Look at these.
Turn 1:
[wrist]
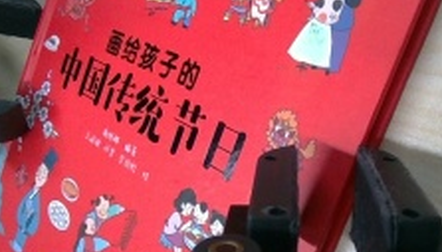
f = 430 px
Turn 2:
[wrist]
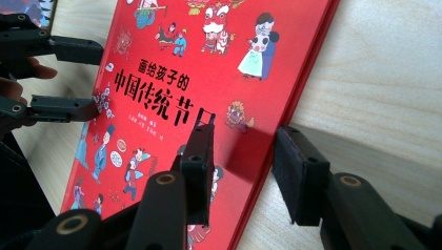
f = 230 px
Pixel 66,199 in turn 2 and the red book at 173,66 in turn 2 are 17.4 cm apart.
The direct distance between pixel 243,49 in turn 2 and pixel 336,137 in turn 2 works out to 5.6 cm.
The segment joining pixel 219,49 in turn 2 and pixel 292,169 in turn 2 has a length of 7.5 cm.
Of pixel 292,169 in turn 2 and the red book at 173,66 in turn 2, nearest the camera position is pixel 292,169 in turn 2.
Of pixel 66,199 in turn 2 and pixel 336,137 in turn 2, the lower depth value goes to pixel 336,137 in turn 2.
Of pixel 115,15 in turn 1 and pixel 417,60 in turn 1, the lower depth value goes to pixel 417,60 in turn 1.
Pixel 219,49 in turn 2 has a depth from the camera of 12.0 cm.
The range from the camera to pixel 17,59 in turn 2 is 19.4 cm.
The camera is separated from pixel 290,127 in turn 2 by 8.8 cm.
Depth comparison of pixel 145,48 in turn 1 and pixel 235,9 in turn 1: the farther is pixel 145,48 in turn 1.
